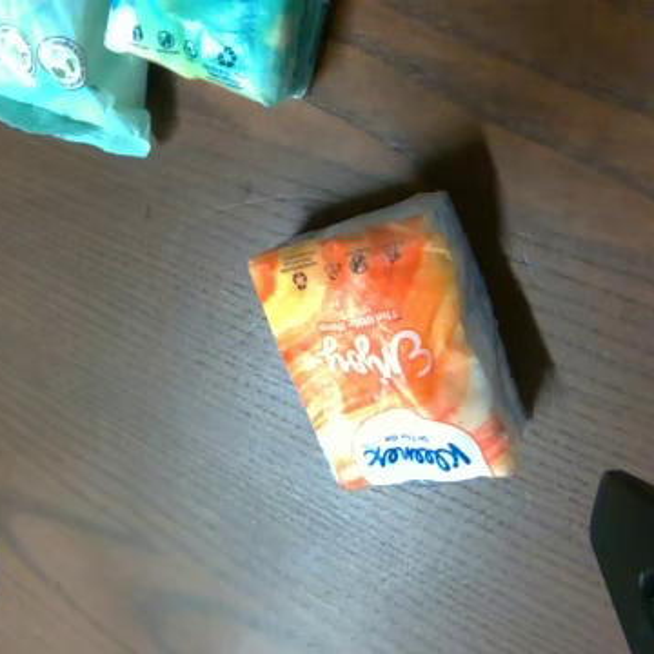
### Hey, is the mint-green flushable wipes pack near (x=9, y=53) within 3 inches of your fingertips right now?
No

### Hey, is the bag near (x=376, y=307) within 4 inches of your fingertips right now?
Yes

